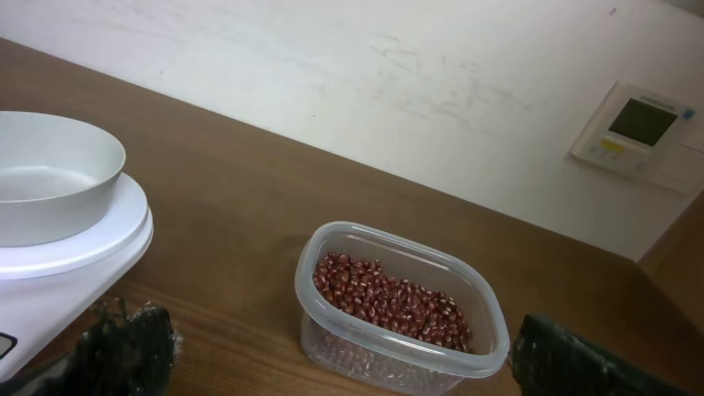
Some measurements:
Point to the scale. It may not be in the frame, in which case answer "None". column 81, row 248
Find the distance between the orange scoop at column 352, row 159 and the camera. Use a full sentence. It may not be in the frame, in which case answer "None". None
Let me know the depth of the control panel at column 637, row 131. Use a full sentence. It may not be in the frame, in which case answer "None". From the lens, the control panel at column 637, row 131 is about 548 millimetres away.
